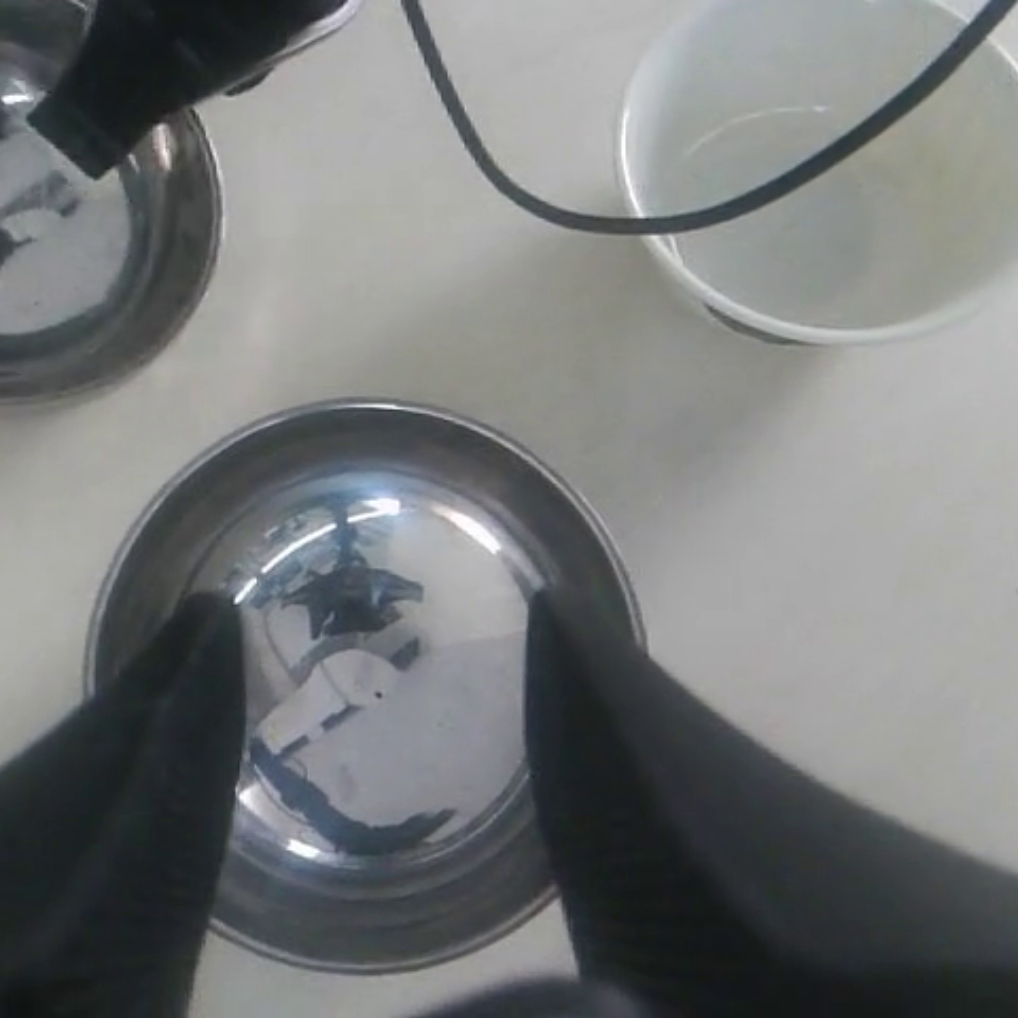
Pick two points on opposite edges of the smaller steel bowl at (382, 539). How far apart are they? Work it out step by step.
Actual size ≈ 12.8 cm
Edges: (255, 950), (442, 413)
Size in the image = sqrt((442 - 255)^2 + (950 - 413)^2) = 569 px
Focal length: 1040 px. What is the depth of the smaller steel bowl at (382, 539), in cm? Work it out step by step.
Distance = focal length * actual size / size in the image = 1040 * 12.8 / 569 = 23.4 cm
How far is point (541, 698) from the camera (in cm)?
10.8
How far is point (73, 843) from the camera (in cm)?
7.1
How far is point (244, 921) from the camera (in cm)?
23.4
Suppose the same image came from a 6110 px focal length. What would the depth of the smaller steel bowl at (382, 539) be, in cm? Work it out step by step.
Distance = focal length * actual size / size in the image = 6110 * 12.8 / 569 = 137.4 cm
